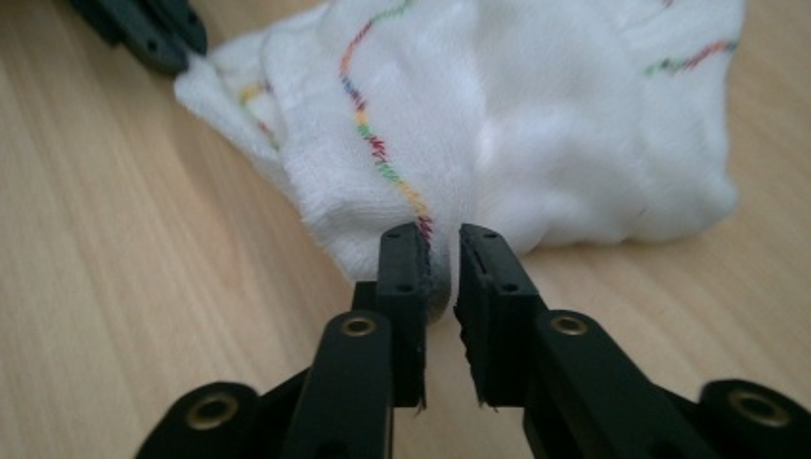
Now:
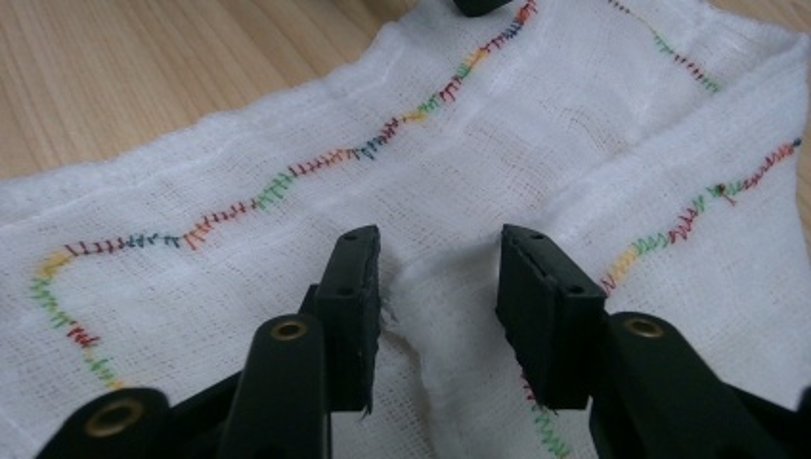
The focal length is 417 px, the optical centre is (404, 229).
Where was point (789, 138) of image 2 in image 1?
[714, 46]
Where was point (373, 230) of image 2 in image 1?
on the gripper
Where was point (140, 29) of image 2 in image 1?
out of view
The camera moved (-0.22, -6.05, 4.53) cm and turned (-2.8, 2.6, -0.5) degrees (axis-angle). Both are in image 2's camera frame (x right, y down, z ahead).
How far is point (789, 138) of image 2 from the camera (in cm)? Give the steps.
Match in image 1: (714, 46)
Lens distortion: small
Corrected for the turn = (714, 46) rotated by (2.8, -2.6, 0.5) degrees = (694, 30)
Disparity in y = 30 - 138 = -108 px
Pixels from centre = 30 - 229 = -199 px
Depth = (focal length · move down - pixels from centre · move ahead) / disparity = (417 · (-6.05) - (-199) · 4.53) / (-108) = (-2522.85 - (-901.47)) / (-108) = -1621.38 / (-108) = 15.0 cm
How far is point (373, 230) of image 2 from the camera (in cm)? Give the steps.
Match in image 1: it moves with the camera, so can't triangulate
Depth ≈ 9.2 cm
